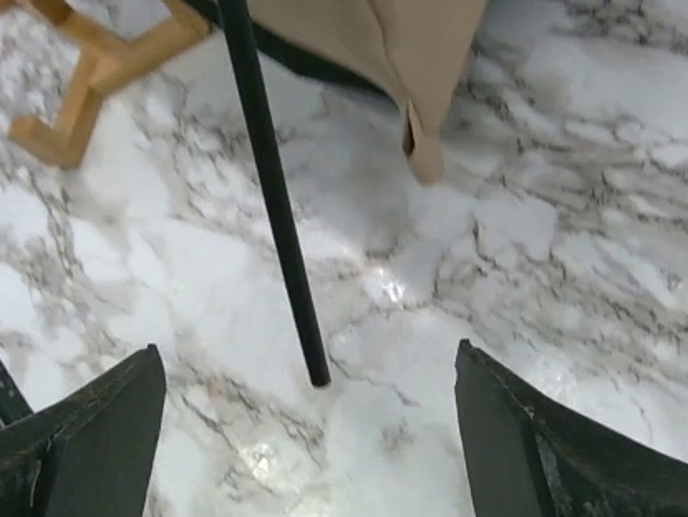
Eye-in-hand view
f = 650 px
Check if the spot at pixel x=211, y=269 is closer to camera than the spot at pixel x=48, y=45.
yes

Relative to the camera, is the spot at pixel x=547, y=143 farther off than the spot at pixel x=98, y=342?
no

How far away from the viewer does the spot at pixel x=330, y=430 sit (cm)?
31.4

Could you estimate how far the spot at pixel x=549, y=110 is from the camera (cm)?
33.8

